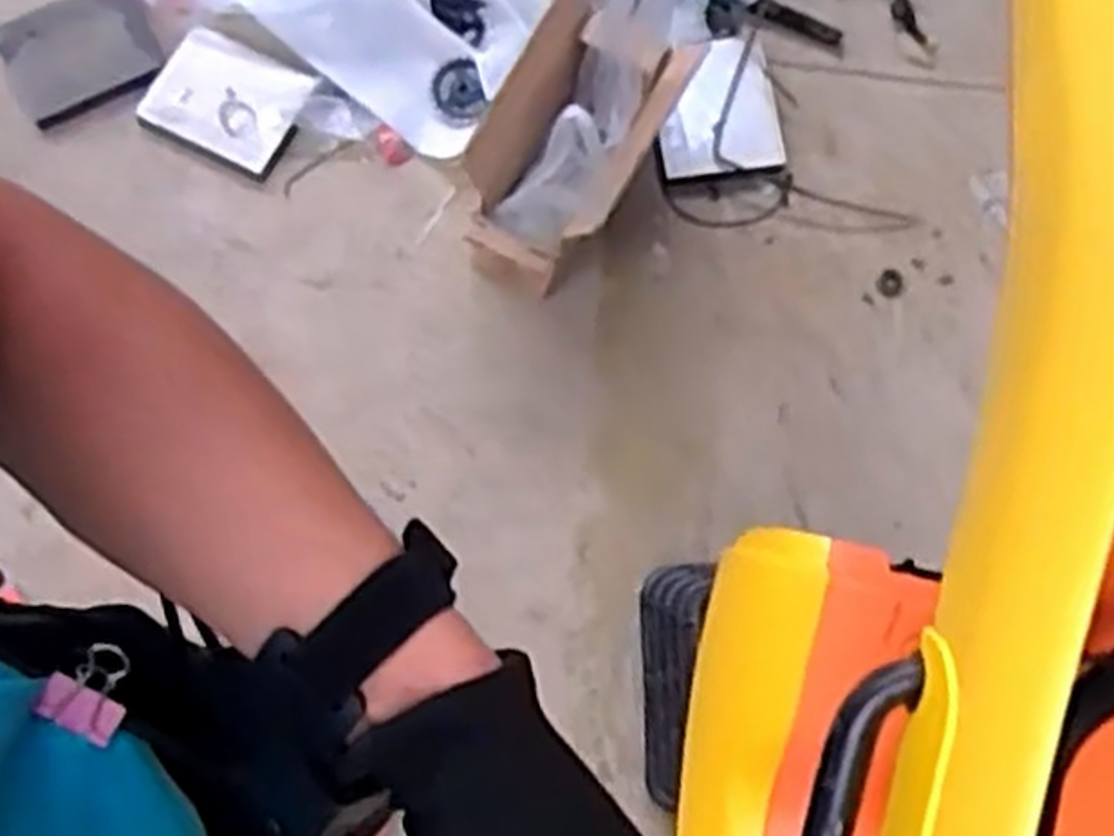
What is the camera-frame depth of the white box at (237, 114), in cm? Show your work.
Opposite edges: (161, 68), (292, 133)
Real size across the view ≈ 18.3 cm
Size in the image = √((292 − 161)² + (133 − 68)²) = 146 px
Focal length ≈ 1260 px
Distance from the camera = focal length × real size ÷ size in the image = 1260 × 18.3 ÷ 146 = 157.9 cm
